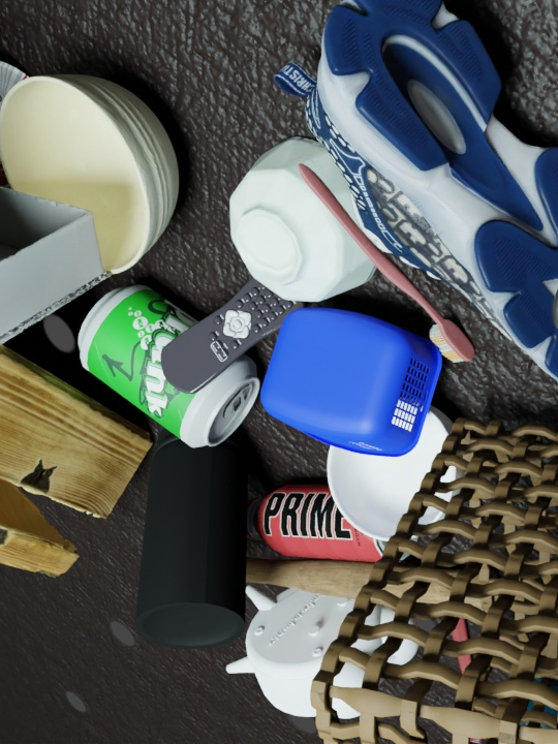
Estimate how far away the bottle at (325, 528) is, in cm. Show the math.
Edge pixels: (248, 533), (384, 542)
Real size parallel to the image plane ~ 11.5 cm
Size in the image = sqrt((384 - 248)**2 + (542 - 533)**2) = 136 px
Focal length ~ 950 px
Distance from the camera = focal length * real size / size in the image = 950 * 11.5 / 136 = 80.3 cm
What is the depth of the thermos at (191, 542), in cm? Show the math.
Edge pixels: (177, 438), (172, 647)
Real size parallel to the image plane ~ 17.7 cm
Size in the image = sqrt((177 - 172)**2 + (647 - 438)**2) = 209 px
Distance from the camera = focal length * real size / size in the image = 950 * 17.7 / 209 = 80.5 cm
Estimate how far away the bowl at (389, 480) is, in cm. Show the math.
Edge pixels: (435, 408), (364, 534)
Real size parallel to the image plane ~ 10.8 cm
Size in the image = sqrt((435 - 364)**2 + (534 - 408)**2) = 145 px
Distance from the camera = focal length * real size / size in the image = 950 * 10.8 / 145 = 70.8 cm
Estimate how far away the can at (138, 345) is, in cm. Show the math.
Edge pixels: (91, 310), (244, 420)
Real size parallel to the image plane ~ 15.7 cm
Size in the image = sqrt((244 - 91)**2 + (420 - 310)**2) = 188 px
Distance from the camera = focal length * real size / size in the image = 950 * 15.7 / 188 = 79.3 cm
